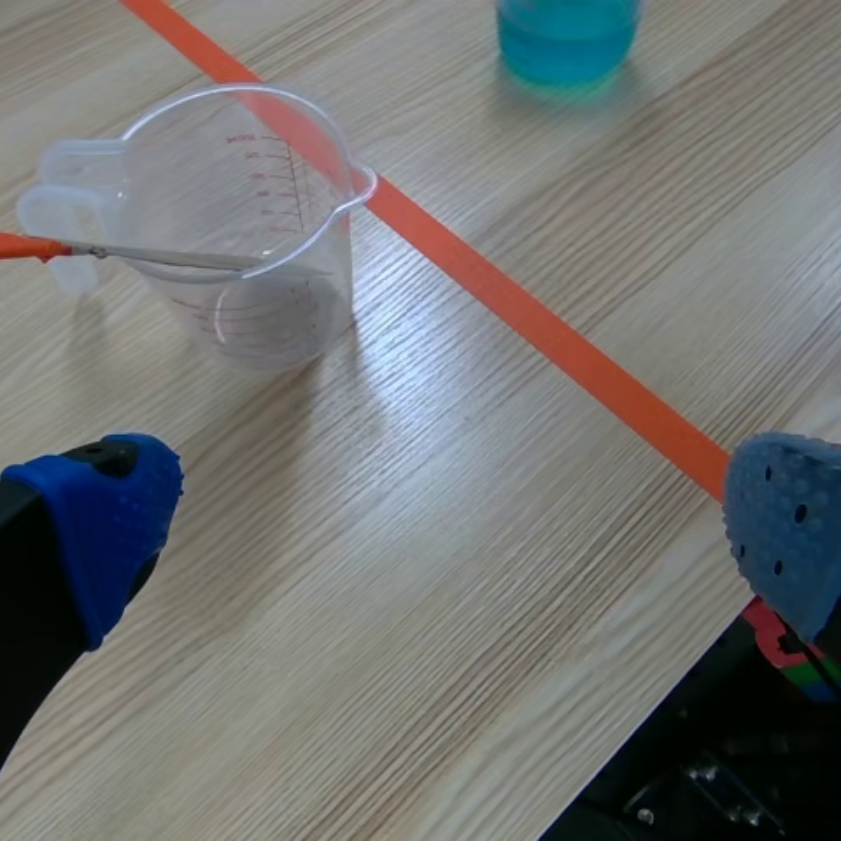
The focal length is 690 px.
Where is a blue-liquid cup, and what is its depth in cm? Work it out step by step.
Pixel: (558, 42)
Edges: (500, 42), (631, 42)
Apparent span = 631 - 500 = 131 px
True span ≈ 7.0 cm
Depth = focal length * true span / apparent span = 690 * 7.0 / 131 = 36.9 cm
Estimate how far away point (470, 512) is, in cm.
27.6
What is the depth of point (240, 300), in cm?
24.4
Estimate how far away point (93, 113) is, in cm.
38.4
